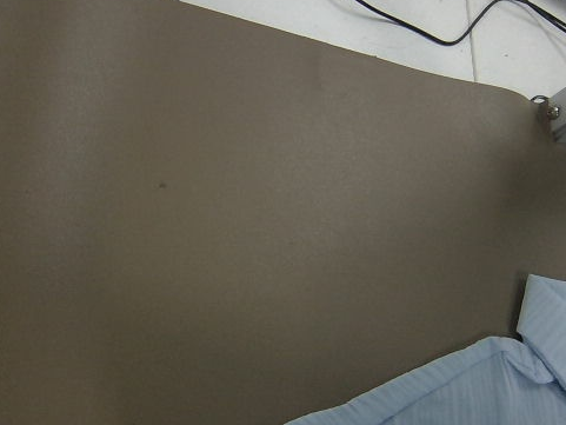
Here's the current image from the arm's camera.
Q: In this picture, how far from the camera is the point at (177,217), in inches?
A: ~10.4 in
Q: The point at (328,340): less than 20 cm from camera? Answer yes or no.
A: No
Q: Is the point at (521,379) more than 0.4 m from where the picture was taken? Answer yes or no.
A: No
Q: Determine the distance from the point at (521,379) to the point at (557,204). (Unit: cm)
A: ~12.2 cm
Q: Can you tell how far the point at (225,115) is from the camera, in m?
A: ~0.296 m
